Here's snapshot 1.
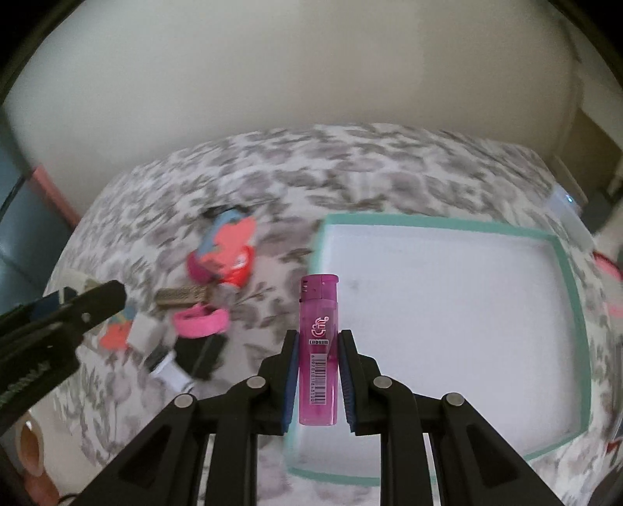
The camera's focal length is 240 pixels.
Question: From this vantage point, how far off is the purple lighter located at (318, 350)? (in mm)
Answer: Approximately 110 millimeters.

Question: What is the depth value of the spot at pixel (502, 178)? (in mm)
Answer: Approximately 269 millimeters.

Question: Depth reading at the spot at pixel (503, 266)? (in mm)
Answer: Approximately 202 millimeters.

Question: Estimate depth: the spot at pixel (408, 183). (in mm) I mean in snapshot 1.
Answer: Approximately 280 millimeters.

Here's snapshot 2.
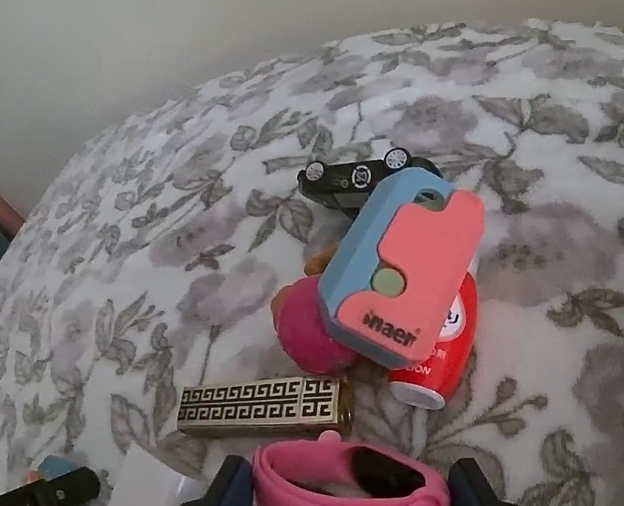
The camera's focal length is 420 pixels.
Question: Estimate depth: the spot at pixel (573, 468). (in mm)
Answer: Approximately 102 millimeters.

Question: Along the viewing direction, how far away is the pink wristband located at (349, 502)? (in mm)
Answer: Approximately 88 millimeters.

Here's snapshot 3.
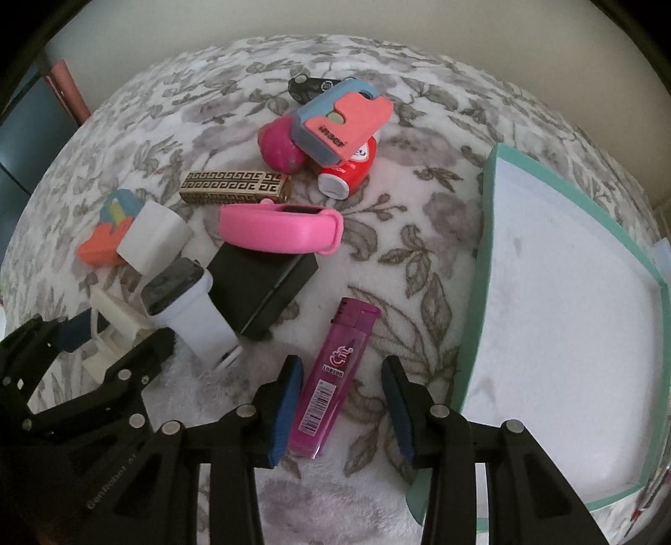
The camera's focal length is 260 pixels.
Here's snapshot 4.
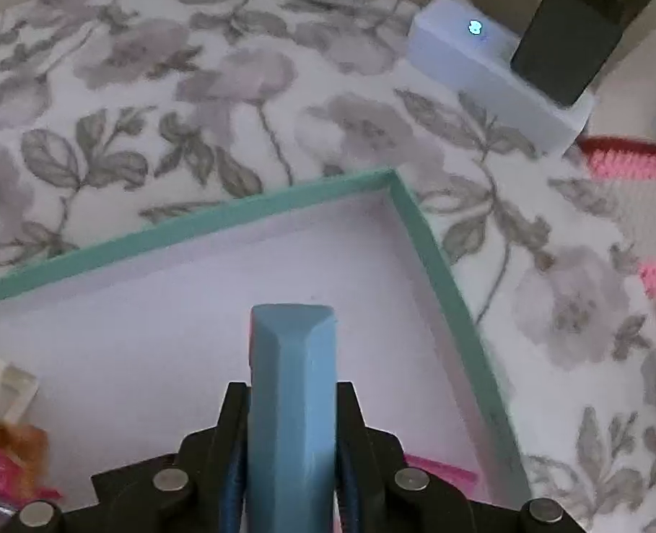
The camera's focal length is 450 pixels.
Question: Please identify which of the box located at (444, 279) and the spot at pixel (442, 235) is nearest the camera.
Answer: The box located at (444, 279).

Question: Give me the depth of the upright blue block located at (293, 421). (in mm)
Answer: Approximately 88 millimeters.

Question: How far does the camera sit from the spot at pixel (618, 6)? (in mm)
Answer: Approximately 155 millimeters.

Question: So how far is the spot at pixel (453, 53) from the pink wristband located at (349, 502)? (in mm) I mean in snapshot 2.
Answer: Approximately 334 millimeters.

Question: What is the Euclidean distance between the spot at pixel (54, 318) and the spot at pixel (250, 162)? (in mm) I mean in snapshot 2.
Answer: Approximately 225 millimeters.

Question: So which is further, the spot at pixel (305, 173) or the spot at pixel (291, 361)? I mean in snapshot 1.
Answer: The spot at pixel (305, 173).

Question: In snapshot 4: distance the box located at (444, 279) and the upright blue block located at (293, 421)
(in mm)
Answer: Approximately 97 millimeters.

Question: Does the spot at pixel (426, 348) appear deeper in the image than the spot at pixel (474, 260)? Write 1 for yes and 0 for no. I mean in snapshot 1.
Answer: 0

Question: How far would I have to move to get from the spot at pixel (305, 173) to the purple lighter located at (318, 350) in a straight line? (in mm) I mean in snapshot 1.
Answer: Approximately 273 millimeters.

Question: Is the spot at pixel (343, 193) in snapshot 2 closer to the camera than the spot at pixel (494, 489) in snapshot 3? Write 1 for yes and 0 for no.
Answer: 0

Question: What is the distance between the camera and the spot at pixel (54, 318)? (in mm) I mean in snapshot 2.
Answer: Approximately 327 millimeters.

